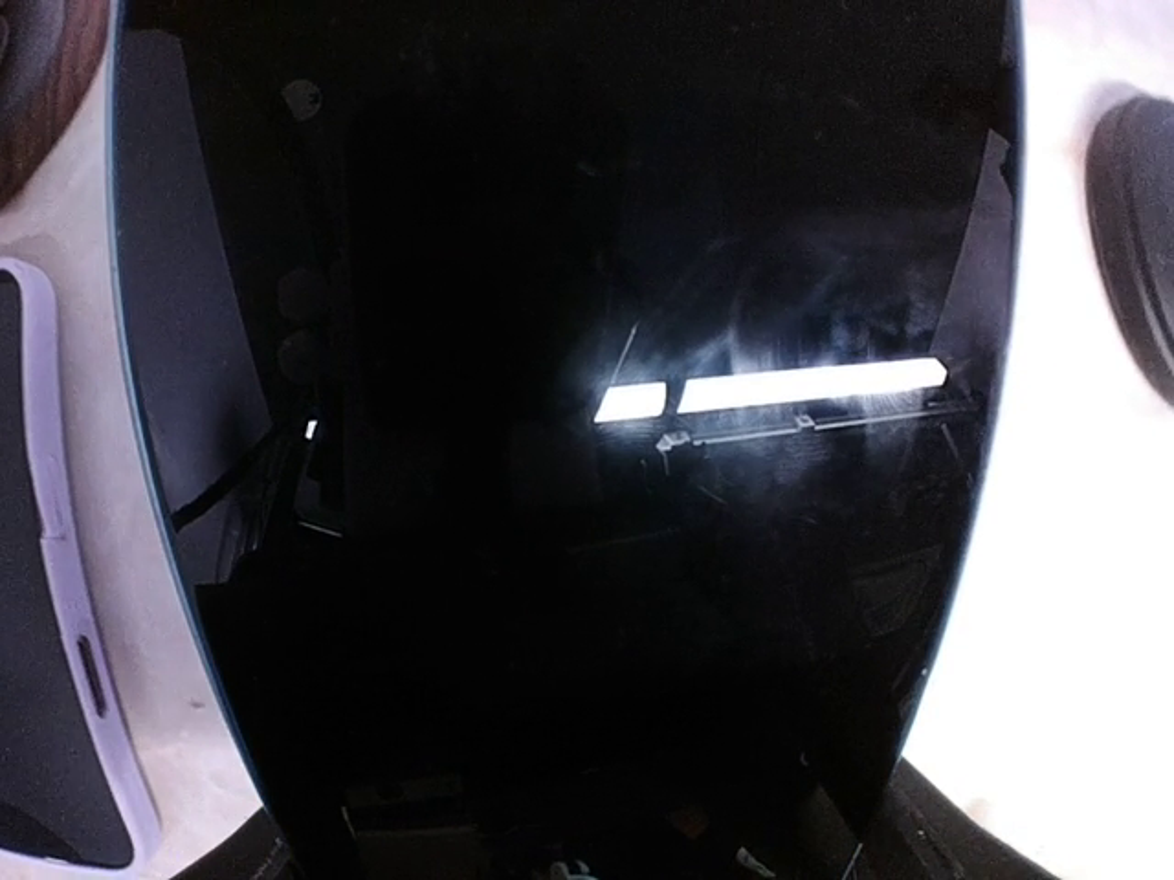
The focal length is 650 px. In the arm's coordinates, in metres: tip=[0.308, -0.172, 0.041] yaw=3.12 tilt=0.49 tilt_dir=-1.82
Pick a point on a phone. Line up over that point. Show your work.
Phone: at (76, 798)
Where the gripper would land: (575, 688)
Error right in the picture ≈ -0.121 m
Error up in the picture ≈ -0.032 m
Picture right, in the arm's axes = (cos(yaw), sin(yaw)) = (cos(3.12), sin(3.12)) = (-1.000, 0.022)
Picture up, in the arm's axes = (-sin(yaw), cos(yaw)) = (-0.022, -1.000)
Move = error right * picture right + error up * picture up = -0.121 * (-1.000, 0.022) + (-0.032) * (-0.022, -1.000) = (0.122, 0.029) m
New position = tip + move = (0.308, -0.172) + (0.122, 0.029) = (0.430, -0.143) m
Length of the move = sqrt(0.122^2 + 0.029^2) = 0.125 m
Lined up to begin with (within 0.02 m)? 0.125 >= 0.02, so no
